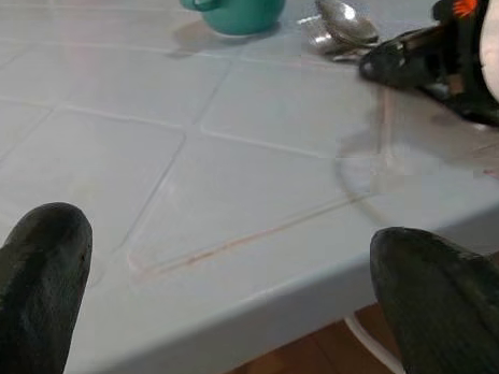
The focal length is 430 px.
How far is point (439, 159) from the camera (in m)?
0.215
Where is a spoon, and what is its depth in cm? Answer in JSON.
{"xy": [346, 24], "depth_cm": 32.2}
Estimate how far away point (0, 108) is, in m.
0.324
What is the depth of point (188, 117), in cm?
27.6
